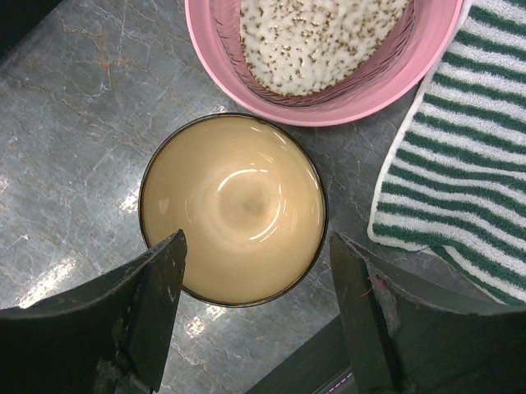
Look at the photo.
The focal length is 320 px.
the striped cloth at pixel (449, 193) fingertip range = 163mm.
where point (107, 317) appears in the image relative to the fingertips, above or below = Below.
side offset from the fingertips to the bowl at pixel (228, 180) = 24mm to the left.
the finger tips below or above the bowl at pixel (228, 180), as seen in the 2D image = Below.
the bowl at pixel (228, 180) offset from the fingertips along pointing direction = 103mm.
